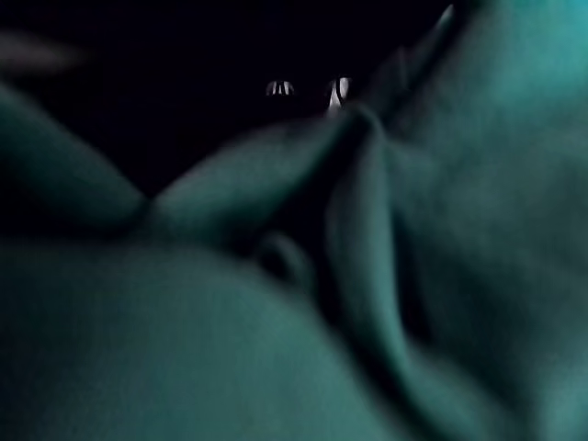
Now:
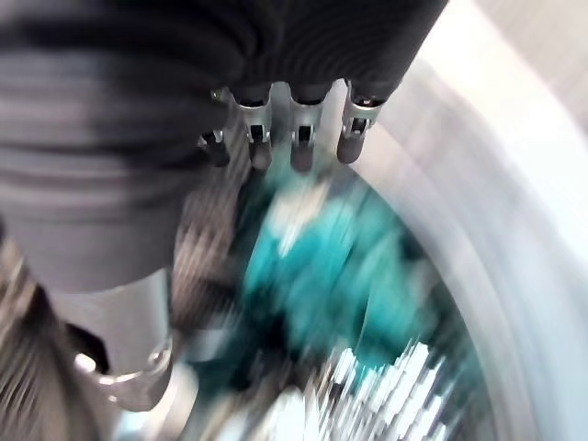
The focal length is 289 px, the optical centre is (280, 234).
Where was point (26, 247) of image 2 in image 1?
moved
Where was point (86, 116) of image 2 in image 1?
moved
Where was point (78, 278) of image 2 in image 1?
moved
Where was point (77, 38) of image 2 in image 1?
moved
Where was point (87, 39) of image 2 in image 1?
moved
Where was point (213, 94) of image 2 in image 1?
moved
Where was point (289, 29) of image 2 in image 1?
moved
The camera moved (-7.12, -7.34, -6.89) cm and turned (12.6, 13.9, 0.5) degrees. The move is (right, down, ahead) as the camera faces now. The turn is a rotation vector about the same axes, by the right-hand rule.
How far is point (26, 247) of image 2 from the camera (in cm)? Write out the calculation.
Same point in image 1: it moved, so can't triangulate
Estimated depth ≈ 6.1 cm
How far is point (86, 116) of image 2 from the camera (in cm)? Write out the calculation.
Same point in image 1: it moved, so can't triangulate
Estimated depth ≈ 4.4 cm
